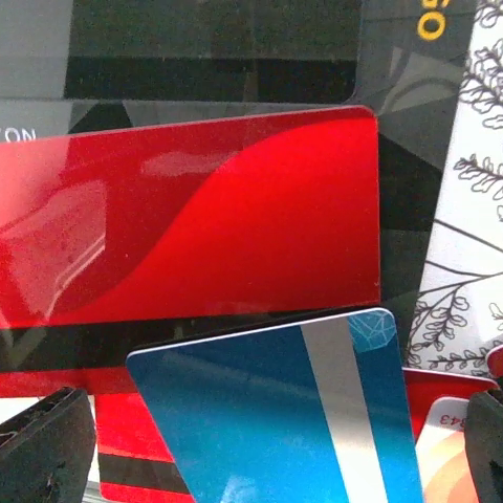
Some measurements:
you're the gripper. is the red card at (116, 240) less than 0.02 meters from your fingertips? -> No.
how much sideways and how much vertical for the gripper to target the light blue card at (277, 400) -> Left by 0.001 meters and up by 0.003 meters.
